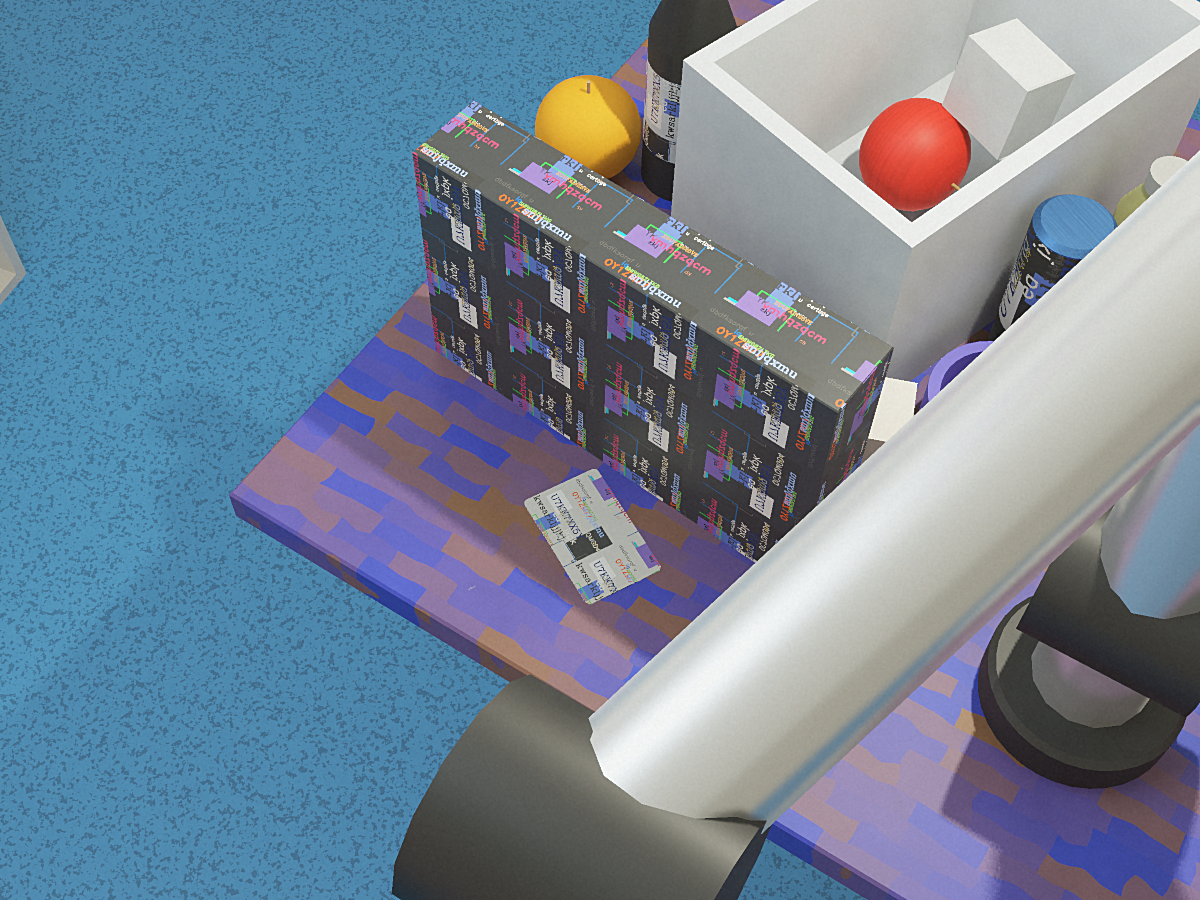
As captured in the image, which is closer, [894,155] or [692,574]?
[692,574]

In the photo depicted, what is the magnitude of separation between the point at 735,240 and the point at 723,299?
0.709 feet

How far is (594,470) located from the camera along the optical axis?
1021 millimetres

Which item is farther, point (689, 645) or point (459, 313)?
point (459, 313)

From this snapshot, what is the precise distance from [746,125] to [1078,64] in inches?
11.88

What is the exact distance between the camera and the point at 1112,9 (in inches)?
42.16

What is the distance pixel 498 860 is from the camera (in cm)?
49.5

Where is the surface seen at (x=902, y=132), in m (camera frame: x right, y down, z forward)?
(0.210, -0.220, 1.087)

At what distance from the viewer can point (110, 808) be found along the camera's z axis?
181.5 centimetres

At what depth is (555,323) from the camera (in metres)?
0.941

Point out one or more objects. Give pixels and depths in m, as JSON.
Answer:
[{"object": "box", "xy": [640, 334], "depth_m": 0.887}, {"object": "block", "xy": [1007, 87], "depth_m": 1.039}]

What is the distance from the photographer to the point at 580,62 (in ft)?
8.222

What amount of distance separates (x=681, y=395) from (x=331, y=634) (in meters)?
1.136

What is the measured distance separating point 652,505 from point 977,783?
26.3cm

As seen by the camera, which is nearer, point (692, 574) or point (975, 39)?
point (692, 574)

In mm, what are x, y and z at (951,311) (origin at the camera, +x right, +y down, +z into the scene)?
(230, -91, 1026)

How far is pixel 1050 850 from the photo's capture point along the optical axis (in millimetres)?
887

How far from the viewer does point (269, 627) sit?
194.6 centimetres
